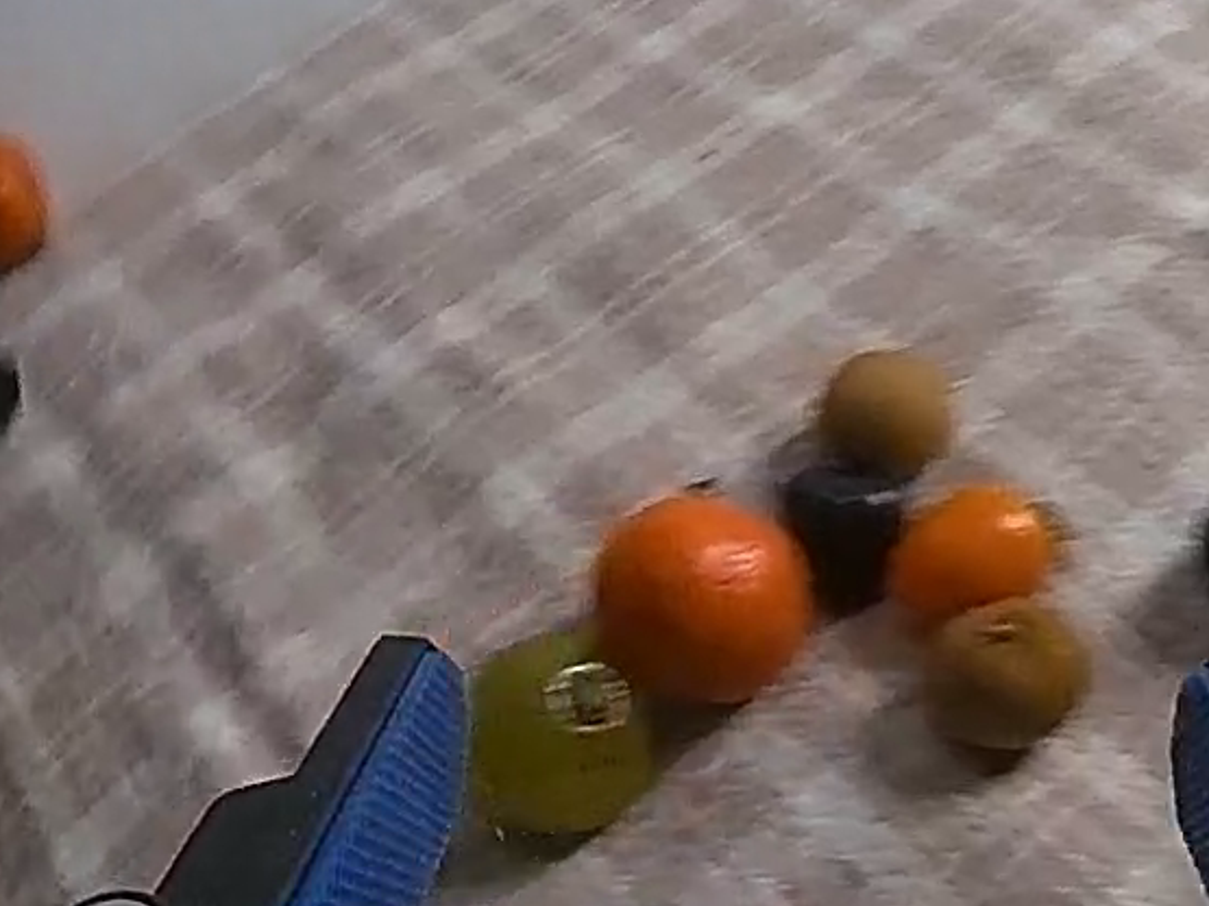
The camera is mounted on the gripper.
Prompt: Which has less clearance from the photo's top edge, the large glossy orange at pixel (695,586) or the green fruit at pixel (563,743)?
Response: The large glossy orange.

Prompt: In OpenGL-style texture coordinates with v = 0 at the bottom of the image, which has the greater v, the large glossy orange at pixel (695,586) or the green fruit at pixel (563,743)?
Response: The large glossy orange.

